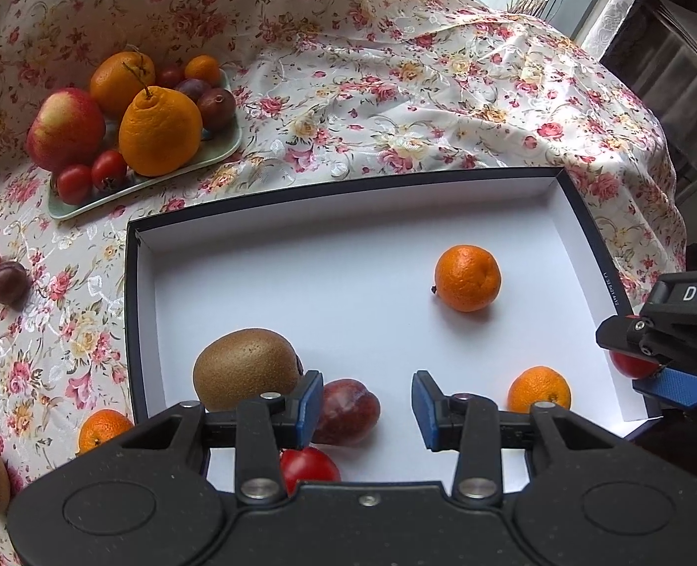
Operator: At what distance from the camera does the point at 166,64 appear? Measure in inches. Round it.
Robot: About 12in from the camera.
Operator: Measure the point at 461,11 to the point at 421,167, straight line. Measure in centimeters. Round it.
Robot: Close to 33cm.
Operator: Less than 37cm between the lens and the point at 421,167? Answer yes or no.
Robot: yes
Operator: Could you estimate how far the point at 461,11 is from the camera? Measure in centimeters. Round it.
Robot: 40cm.
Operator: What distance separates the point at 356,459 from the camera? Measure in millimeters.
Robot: Depth: 196mm.
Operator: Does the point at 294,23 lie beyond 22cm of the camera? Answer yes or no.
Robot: yes
